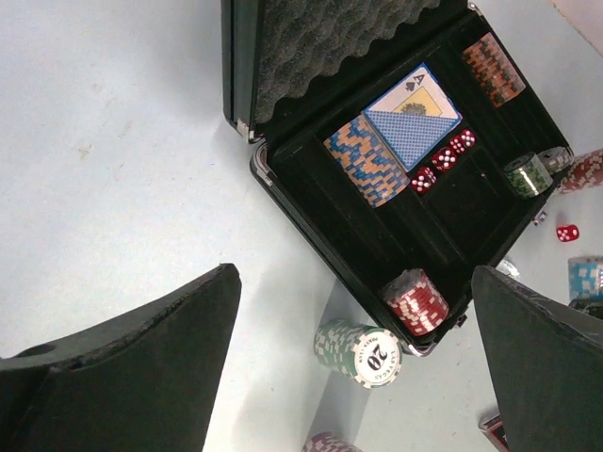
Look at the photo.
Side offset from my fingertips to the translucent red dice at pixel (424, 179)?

61 millimeters right, more or less.

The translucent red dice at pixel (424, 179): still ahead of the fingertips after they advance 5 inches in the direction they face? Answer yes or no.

yes

